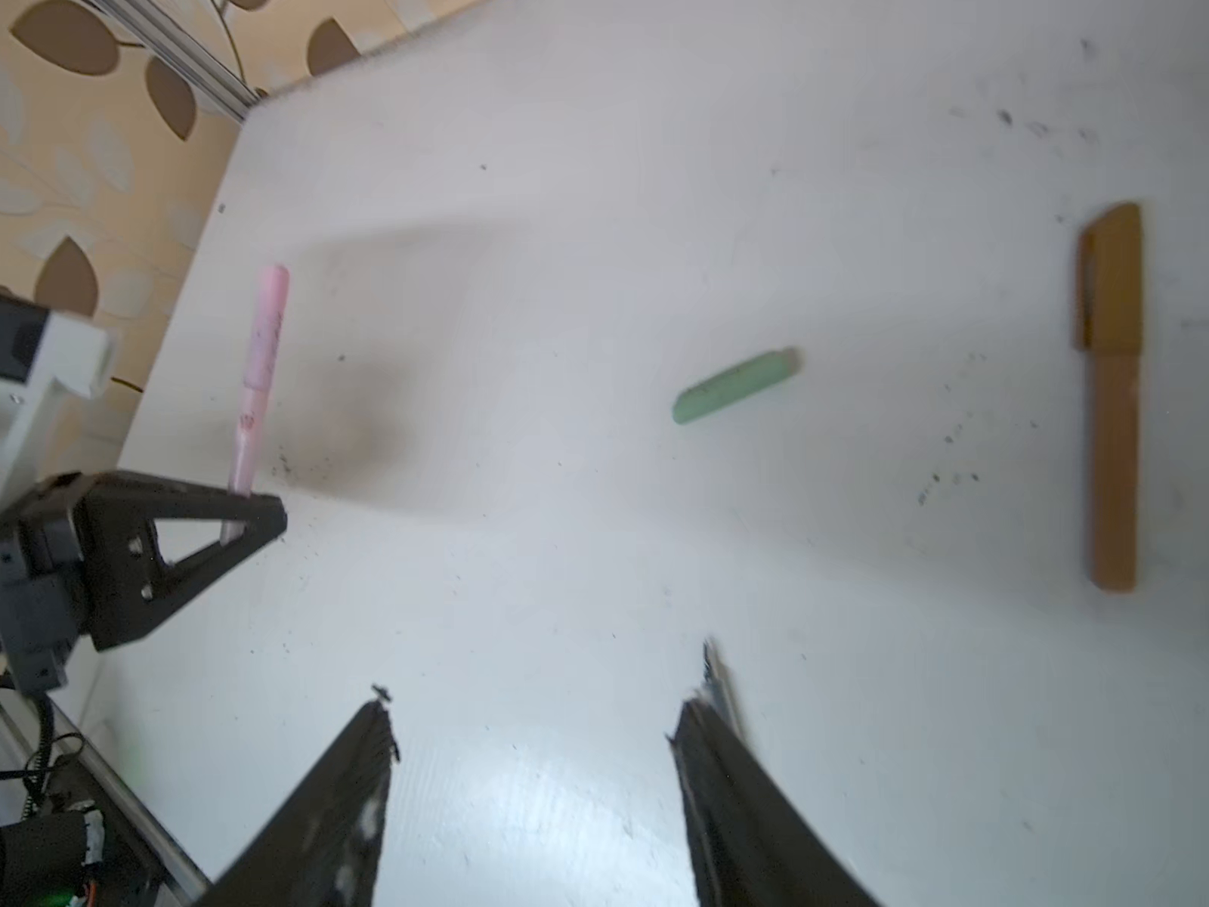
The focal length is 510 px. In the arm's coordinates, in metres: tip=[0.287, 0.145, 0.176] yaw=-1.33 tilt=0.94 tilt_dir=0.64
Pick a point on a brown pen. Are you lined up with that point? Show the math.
Brown pen: pixel (1108, 259)
Where the gripper would land if lowered straight down: (703, 682)
Error right in the image ≈ 0.172 m
Error up in the image ≈ 0.141 m
Image right, in the arm's axes = (cos(yaw), sin(yaw)) = (cos(-1.33), sin(-1.33)) = (0.238, -0.971)
Image up, in the arm's axes = (-sin(yaw), cos(yaw)) = (0.971, 0.238)
Move = error right · image right + error up · image up = 0.172 · (0.238, -0.971) + 0.141 · (0.971, 0.238) = (0.178, -0.133) m
Target = tip + move = (0.287, 0.145) + (0.178, -0.133) = (0.465, 0.012) m
Distance to move = √(0.178² + (-0.133)²) = 0.222 m
Lined up (within 0.02 m)? 0.222 ≥ 0.02, so no
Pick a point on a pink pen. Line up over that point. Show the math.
Pink pen: pixel (276, 275)
Where the gripper would land if lowered straight down: (703, 682)
Error right in the image ≈ -0.165 m
Error up in the image ≈ 0.183 m
Image right, in the arm's axes = (cos(yaw), sin(yaw)) = (cos(-1.33), sin(-1.33)) = (0.238, -0.971)
Image up, in the arm's axes = (-sin(yaw), cos(yaw)) = (0.971, 0.238)
Move = error right · image right + error up · image up = -0.165 · (0.238, -0.971) + 0.183 · (0.971, 0.238) = (0.138, 0.204) m
Target = tip + move = (0.287, 0.145) + (0.138, 0.204) = (0.425, 0.349) m
Distance to move = √(0.138² + 0.204²) = 0.246 m
Lined up already (within 0.02 m)? 0.246 ≥ 0.02, so no
